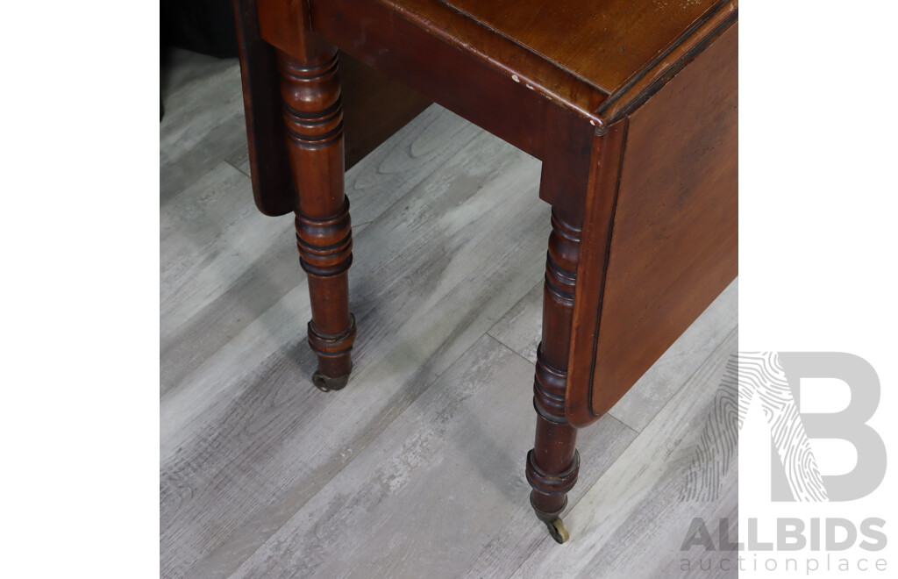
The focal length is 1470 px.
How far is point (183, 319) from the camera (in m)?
2.522
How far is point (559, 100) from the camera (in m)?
1.649
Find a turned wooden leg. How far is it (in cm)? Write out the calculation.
Pixel: (322, 205)
Edge pixels: (308, 46), (338, 389)
Size in pixels = sqrt((338 - 308)^2 + (389 - 46)^2) = 344 px
True size: about 50.0 cm
Distance from the camera = focal length * true size / size in pixels = 1470 * 50.0 / 344 = 213.7 cm
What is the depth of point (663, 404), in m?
2.418
